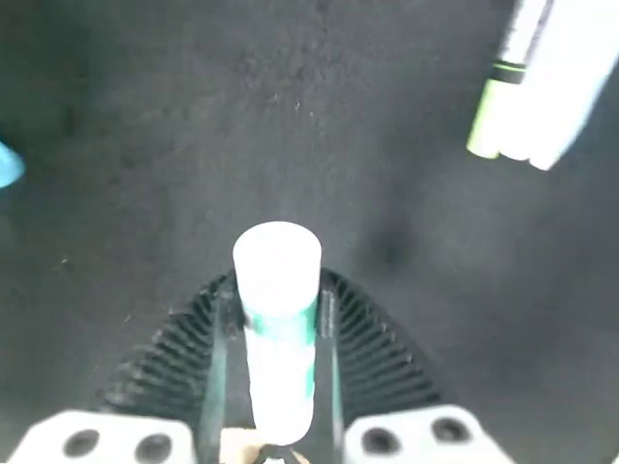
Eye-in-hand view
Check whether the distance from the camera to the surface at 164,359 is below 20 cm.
yes
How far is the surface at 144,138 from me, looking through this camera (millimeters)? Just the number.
173
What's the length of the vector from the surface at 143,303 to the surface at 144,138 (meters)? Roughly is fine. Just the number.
0.08
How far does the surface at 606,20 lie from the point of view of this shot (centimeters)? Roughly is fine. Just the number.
14
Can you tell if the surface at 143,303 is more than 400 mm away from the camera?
no
